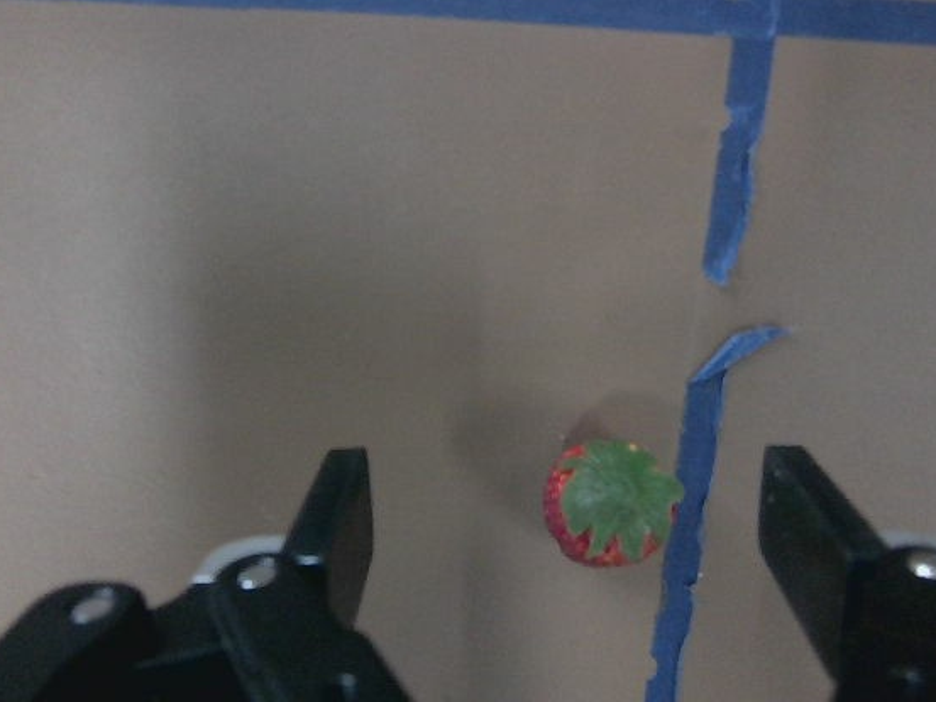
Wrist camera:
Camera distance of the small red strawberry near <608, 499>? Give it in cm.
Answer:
17.7 centimeters or so.
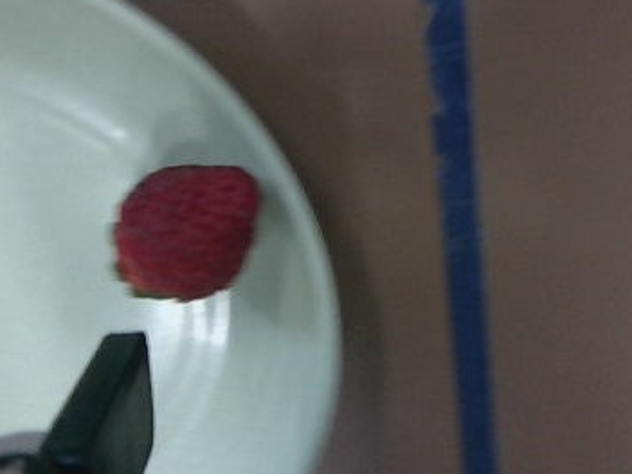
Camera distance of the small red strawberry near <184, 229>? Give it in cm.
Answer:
18.1 centimeters or so.
